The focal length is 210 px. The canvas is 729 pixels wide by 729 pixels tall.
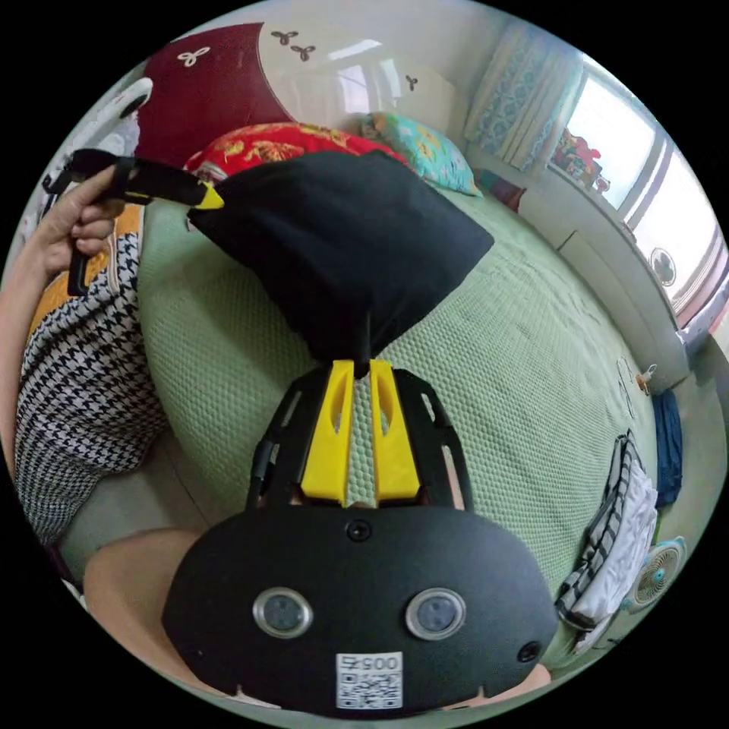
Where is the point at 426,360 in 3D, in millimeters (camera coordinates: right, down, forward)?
(57, -9, 199)

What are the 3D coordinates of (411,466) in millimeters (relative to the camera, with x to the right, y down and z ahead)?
(15, 32, 66)

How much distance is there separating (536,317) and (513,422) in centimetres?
22.9

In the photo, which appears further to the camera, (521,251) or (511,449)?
(521,251)

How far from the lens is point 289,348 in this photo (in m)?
0.181

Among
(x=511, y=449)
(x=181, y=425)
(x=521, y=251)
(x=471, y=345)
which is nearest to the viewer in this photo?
(x=181, y=425)

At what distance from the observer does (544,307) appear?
33.0 centimetres

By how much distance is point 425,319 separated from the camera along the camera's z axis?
0.219 metres

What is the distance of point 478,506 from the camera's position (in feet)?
0.474

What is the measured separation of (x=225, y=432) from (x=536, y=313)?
473 millimetres

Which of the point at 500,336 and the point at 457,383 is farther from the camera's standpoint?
the point at 500,336

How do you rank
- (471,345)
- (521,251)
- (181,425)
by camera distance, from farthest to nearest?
1. (521,251)
2. (471,345)
3. (181,425)

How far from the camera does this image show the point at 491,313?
10.05 inches

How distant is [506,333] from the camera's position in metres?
0.246

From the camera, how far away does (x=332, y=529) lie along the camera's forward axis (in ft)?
0.147

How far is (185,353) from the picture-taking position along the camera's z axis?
0.525ft

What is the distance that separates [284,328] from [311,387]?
0.384 ft

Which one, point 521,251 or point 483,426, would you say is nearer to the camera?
point 483,426

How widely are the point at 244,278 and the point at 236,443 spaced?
0.172m

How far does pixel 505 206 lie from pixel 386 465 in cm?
147.7

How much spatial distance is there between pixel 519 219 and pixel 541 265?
64.4 cm

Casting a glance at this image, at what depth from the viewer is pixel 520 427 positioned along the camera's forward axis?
18.8cm

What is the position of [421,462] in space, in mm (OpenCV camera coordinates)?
(19, 31, 66)
